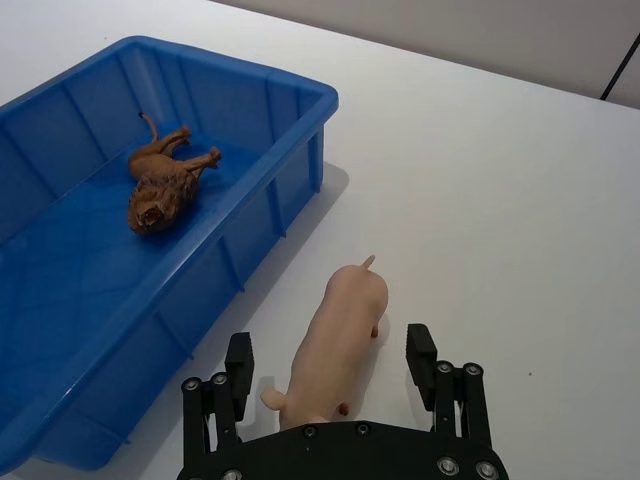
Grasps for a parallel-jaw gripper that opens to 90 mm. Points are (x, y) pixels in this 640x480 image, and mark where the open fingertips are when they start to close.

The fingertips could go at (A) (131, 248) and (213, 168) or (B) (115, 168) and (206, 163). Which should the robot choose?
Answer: A

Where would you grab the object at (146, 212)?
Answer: [[121, 174], [200, 214]]

